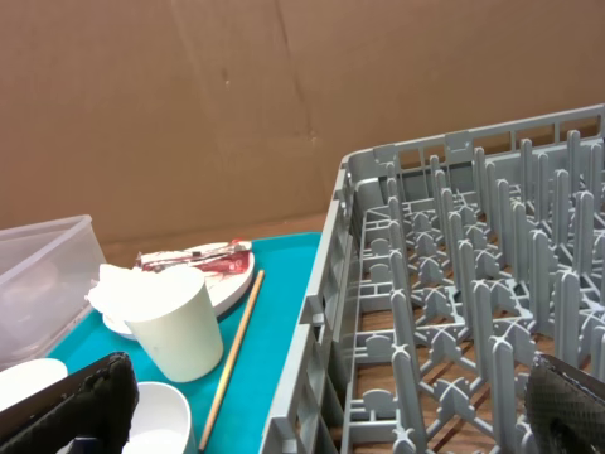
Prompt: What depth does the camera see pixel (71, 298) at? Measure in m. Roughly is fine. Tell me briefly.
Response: Depth: 0.54 m.

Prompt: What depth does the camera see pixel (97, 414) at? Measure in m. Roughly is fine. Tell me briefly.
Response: Depth: 0.08 m.

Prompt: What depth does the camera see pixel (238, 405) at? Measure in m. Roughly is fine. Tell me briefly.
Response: Depth: 0.34 m.

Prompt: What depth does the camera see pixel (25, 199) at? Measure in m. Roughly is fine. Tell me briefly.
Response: Depth: 0.79 m.

